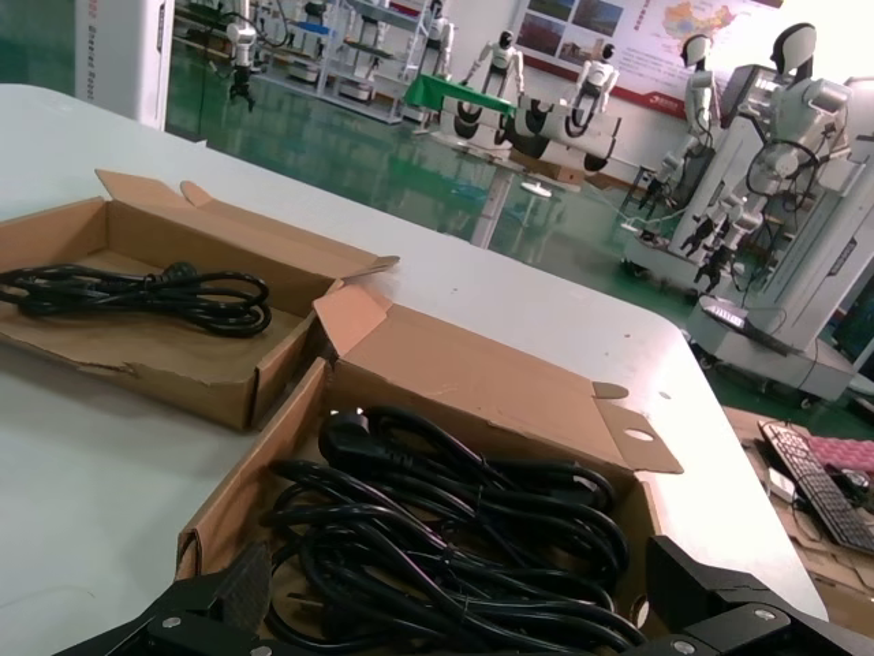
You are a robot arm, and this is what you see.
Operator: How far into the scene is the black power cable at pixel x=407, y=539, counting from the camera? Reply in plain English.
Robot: The picture puts the black power cable at pixel x=407, y=539 at a depth of 0.288 m.
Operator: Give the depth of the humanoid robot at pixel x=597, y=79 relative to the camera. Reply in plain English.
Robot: The picture puts the humanoid robot at pixel x=597, y=79 at a depth of 4.153 m.
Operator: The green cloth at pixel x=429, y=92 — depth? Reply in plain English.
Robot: The green cloth at pixel x=429, y=92 has a depth from the camera of 4.210 m.
